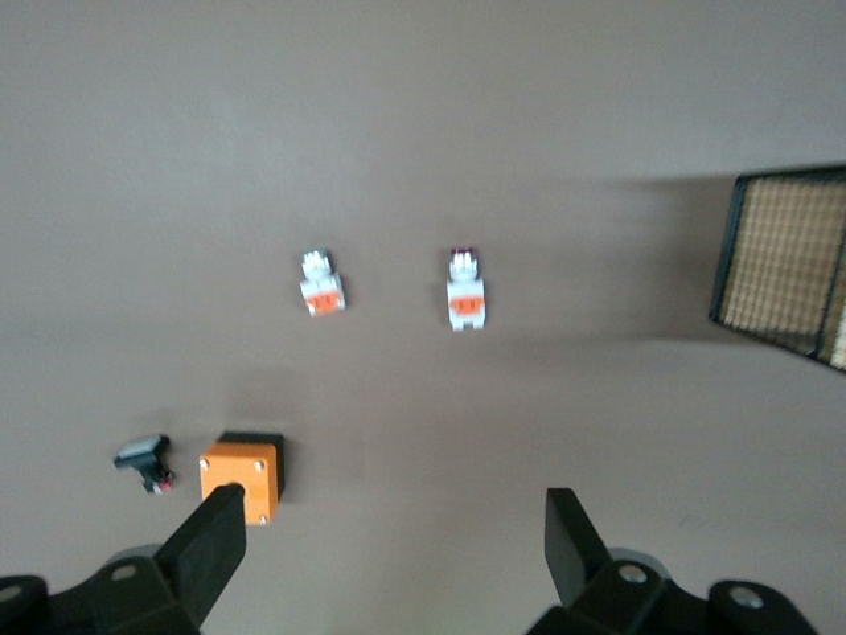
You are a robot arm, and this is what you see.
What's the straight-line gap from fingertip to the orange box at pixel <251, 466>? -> 41.7 centimeters
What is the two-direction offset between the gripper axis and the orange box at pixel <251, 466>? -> left by 17.4 centimeters / down by 11.9 centimeters
